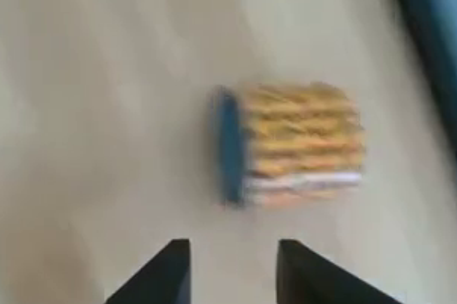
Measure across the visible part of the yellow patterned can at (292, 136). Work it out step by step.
True size ~ 5.9 cm
Edges: (292, 85), (292, 201)
Size in the image = 201 - 85 = 116 px
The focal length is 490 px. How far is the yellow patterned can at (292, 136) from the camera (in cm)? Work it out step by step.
Depth = focal length * true size / size in the image = 490 * 5.9 / 116 = 24.9 cm
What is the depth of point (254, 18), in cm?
29.5
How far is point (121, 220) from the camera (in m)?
0.27
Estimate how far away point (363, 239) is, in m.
0.31
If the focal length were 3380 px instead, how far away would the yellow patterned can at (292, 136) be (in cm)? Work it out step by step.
Depth = focal length * true size / size in the image = 3380 * 5.9 / 116 = 171.9 cm
